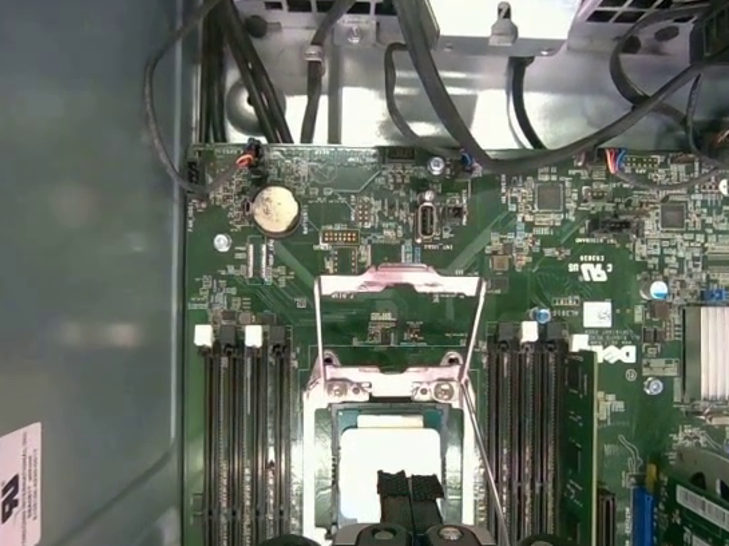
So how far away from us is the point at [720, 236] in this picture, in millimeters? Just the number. 242
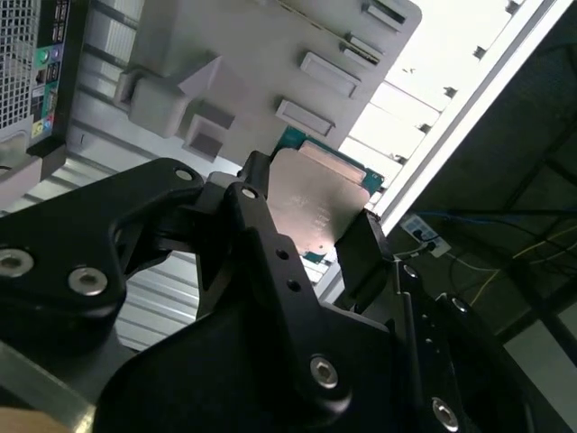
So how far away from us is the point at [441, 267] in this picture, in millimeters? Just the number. 1484
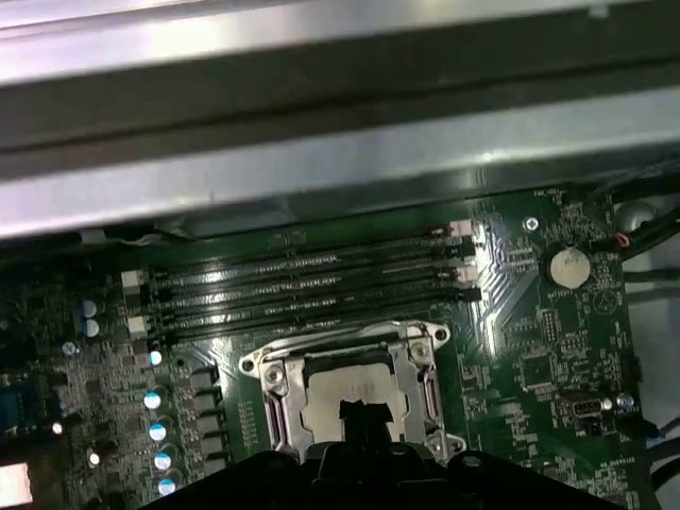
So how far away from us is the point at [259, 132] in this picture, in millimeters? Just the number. 54
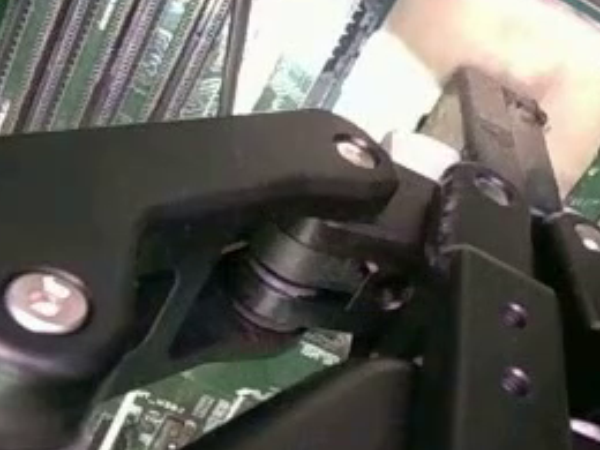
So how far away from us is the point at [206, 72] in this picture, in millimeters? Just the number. 163
